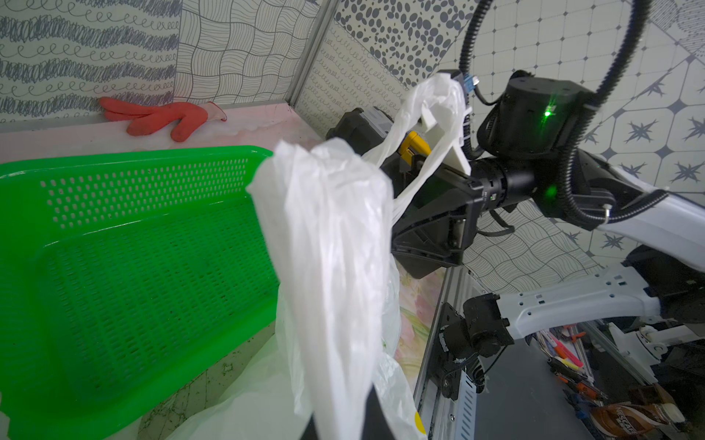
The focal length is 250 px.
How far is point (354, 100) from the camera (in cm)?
76.7
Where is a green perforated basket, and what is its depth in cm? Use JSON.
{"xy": [138, 278], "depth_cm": 32.2}
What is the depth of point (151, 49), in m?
0.441
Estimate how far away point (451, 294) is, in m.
0.666
